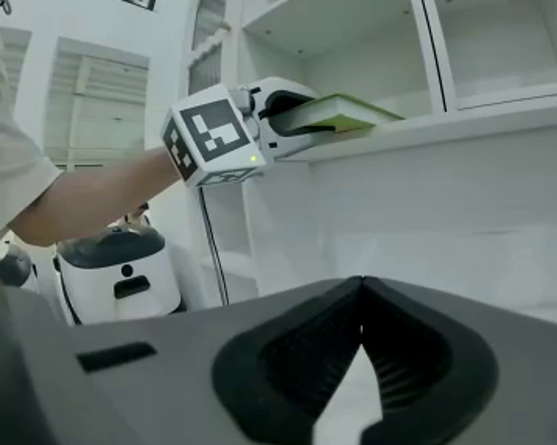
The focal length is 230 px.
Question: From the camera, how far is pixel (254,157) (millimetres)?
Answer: Roughly 232mm.

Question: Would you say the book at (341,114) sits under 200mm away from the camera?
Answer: No.

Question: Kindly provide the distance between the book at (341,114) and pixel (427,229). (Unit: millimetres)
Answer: Roughly 396mm.

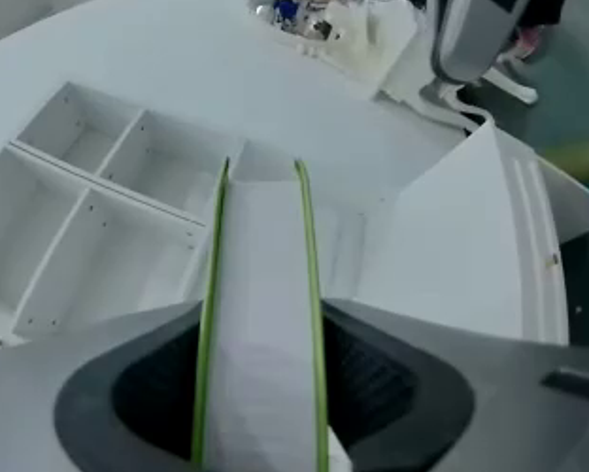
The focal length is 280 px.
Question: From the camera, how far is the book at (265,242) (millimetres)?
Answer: Roughly 102mm.

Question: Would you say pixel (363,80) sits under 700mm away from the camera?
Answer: No.

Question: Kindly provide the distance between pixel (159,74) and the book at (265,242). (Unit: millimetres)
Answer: Roughly 1322mm.

